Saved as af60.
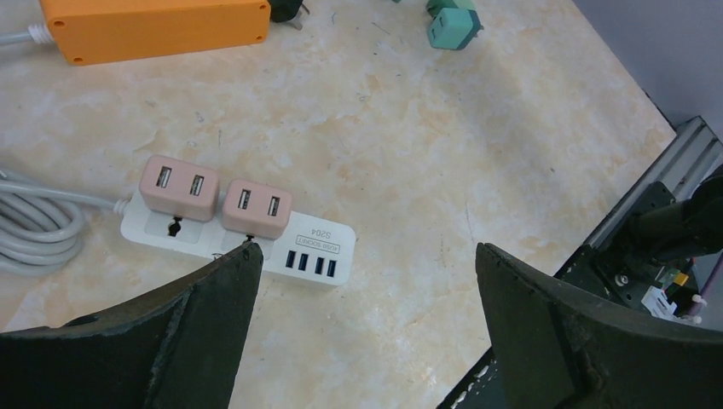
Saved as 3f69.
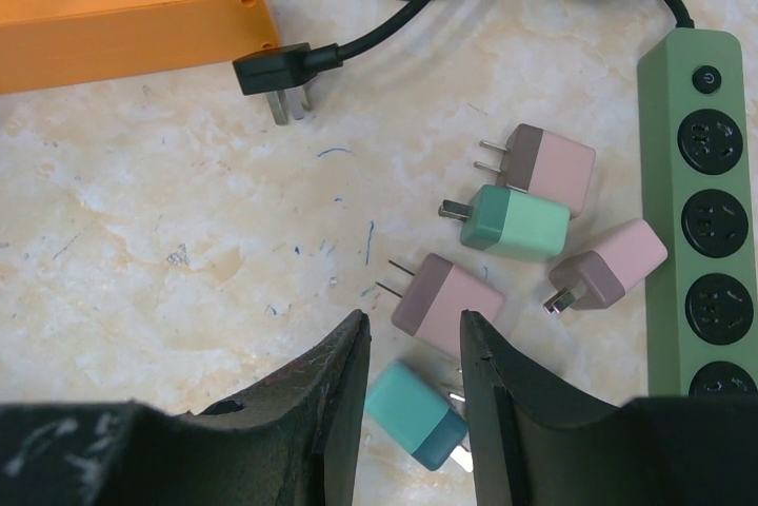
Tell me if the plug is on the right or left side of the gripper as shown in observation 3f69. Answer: right
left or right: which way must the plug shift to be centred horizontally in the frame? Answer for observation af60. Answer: right
